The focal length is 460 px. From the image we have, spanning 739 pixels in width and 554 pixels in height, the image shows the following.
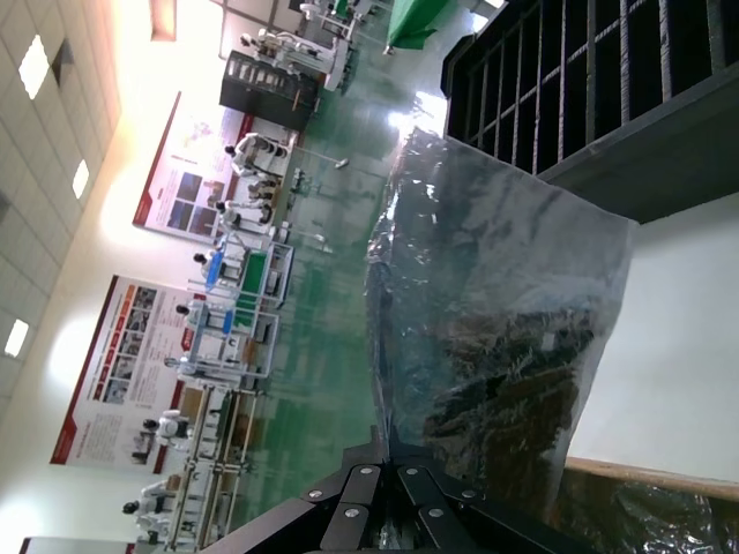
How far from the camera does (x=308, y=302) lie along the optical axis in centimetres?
548.6

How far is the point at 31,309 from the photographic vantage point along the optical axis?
6399 mm

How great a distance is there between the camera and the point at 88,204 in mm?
7357

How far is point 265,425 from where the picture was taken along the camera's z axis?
592.7 centimetres

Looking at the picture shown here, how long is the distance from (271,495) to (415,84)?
4.275 meters

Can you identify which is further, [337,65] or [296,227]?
[296,227]

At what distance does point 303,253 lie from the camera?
256.05 inches

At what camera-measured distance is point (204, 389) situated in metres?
6.294

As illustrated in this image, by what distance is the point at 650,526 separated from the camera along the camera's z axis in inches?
14.86

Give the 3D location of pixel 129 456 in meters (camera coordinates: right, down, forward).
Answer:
(-3.605, 2.769, 6.840)

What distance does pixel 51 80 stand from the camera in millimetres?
5576

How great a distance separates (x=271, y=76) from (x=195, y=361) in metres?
4.999

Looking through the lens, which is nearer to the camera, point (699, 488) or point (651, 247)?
point (699, 488)

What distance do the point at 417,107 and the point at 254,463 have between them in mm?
4843

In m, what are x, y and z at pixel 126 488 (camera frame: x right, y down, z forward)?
(-3.603, 3.213, 6.729)

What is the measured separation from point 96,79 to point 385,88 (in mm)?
4810

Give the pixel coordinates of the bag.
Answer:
(497, 323)

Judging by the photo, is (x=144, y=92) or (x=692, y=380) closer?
(x=692, y=380)
